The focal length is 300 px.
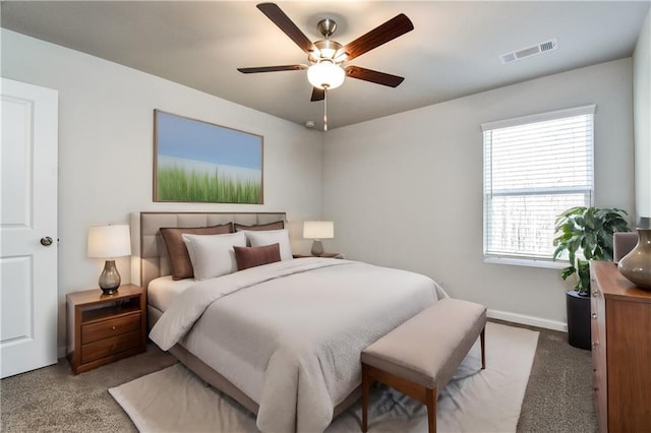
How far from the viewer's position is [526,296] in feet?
10.8

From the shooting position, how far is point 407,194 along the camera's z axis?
4.15m

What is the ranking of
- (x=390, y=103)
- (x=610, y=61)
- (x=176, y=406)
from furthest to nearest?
(x=390, y=103), (x=610, y=61), (x=176, y=406)

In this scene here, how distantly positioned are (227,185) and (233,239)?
3.18 ft

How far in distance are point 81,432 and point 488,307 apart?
381 centimetres

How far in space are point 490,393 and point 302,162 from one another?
3812 millimetres

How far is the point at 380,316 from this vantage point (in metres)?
1.98

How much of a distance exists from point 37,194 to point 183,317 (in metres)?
1.60

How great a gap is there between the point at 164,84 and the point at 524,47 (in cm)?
350

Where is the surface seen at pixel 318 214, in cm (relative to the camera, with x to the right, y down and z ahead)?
(-11, -3, 513)

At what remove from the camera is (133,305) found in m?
2.68

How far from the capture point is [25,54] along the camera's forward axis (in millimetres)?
2410

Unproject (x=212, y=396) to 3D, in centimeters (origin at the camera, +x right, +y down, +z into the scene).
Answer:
(-77, 122, 201)

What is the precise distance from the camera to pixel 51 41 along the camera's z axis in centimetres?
249

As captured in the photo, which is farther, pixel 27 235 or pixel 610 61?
pixel 610 61

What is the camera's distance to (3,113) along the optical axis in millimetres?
2217

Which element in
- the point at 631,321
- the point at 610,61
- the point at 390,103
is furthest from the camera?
the point at 390,103

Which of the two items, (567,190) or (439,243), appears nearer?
(567,190)

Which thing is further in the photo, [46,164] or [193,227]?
[193,227]

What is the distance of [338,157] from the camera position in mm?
4949

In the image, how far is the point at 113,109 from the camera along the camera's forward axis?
285 cm

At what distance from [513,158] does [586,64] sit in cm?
103

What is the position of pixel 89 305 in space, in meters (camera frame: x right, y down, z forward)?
(-1.87, 0.70, 2.34)
